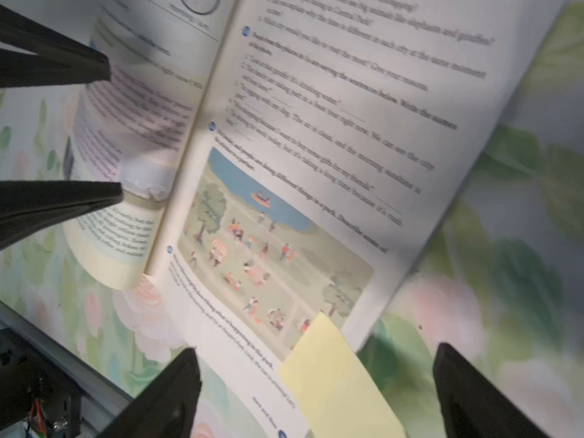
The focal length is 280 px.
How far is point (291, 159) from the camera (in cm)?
17.9
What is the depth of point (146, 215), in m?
0.215
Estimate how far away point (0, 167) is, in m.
0.404
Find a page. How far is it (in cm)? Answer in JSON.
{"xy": [384, 37], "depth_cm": 15.2}
